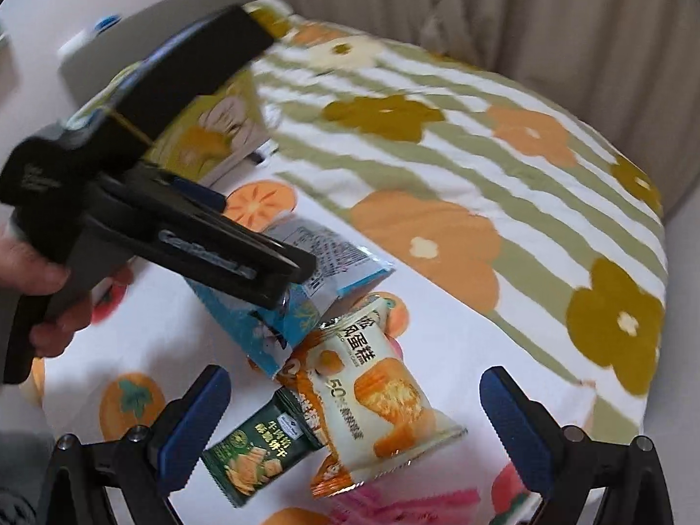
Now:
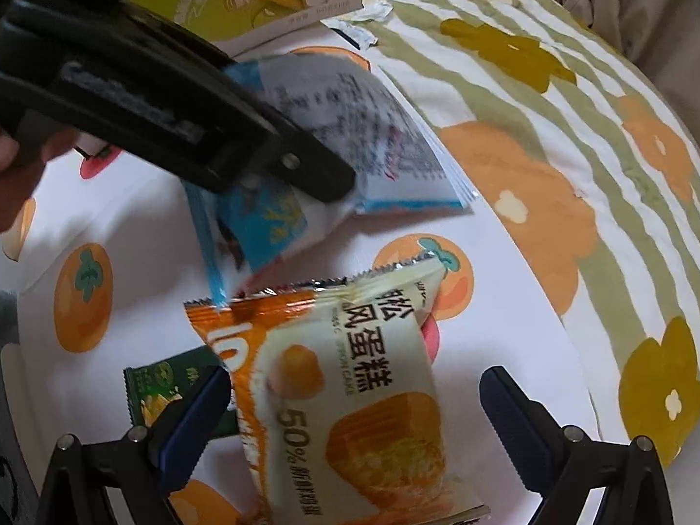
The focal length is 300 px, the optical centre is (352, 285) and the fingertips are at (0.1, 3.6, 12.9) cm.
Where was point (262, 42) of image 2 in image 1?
[208, 186]
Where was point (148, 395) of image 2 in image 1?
[229, 459]
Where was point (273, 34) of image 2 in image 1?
[214, 178]
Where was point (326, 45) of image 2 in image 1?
[255, 181]
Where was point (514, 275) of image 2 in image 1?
[432, 298]
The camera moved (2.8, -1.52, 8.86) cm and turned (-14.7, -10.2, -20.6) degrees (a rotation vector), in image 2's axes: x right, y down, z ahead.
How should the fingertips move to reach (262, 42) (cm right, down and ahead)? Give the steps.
Match in image 1: (208, 186)
Lens distortion: too large to triangulate
Depth ≈ 18.5 cm
Right of the camera ≈ -7.8 cm
Down from the camera ≈ -20.9 cm
From the fingertips = (right, down, depth) - fingertips = (-7.8, -20.9, 18.5) - (0.1, 3.6, 12.9) = (-7.9, -24.5, 5.6) cm
Would closing now pinch that exact spot? no
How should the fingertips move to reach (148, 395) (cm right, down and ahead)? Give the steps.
Match in image 1: (229, 459)
Lens distortion: too large to triangulate
Depth ≈ 12.4 cm
Right of the camera ≈ -10.9 cm
Down from the camera ≈ 5.9 cm
From the fingertips = (right, down, depth) - fingertips = (-10.9, 5.9, 12.4) - (0.1, 3.6, 12.9) = (-11.0, 2.3, -0.5) cm
Would closing now pinch that exact spot? no
